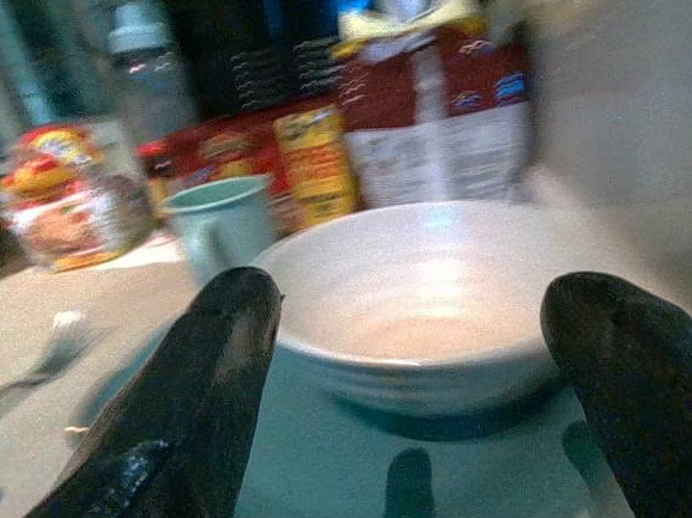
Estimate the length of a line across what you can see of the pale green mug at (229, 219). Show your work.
True span ≈ 6.7 cm
Opposite edges: (182, 242), (267, 203)
Apparent span = √((267 - 182)² + (242 - 203)²) = 94 px
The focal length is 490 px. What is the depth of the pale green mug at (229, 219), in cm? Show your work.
Depth = focal length · true span / apparent span = 490 · 6.7 / 94 = 34.9 cm
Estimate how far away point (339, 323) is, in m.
0.247
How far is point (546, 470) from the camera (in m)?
0.175
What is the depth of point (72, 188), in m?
0.501
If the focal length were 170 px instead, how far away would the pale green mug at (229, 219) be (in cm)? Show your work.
Depth = focal length · true span / apparent span = 170 · 6.7 / 94 = 12.1 cm
